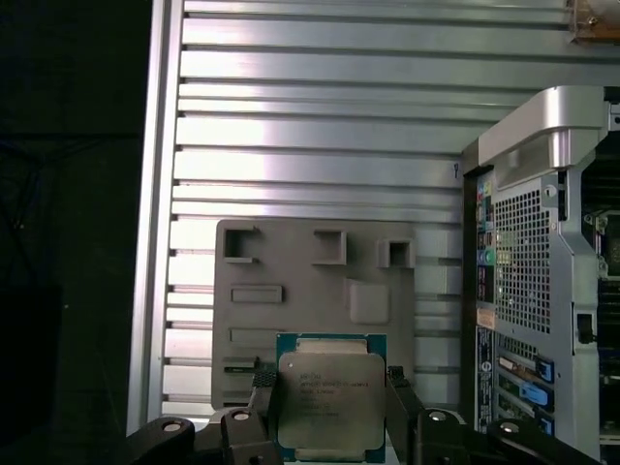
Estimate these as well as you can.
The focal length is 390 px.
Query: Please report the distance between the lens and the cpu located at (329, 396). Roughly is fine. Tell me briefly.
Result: Roughly 151 millimeters.
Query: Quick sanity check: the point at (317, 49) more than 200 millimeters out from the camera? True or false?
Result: True
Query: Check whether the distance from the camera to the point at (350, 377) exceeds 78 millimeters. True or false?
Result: True
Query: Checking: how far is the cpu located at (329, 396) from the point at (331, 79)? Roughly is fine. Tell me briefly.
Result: 381 millimeters
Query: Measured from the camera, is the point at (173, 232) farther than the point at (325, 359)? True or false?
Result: True
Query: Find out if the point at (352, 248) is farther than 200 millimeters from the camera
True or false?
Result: True
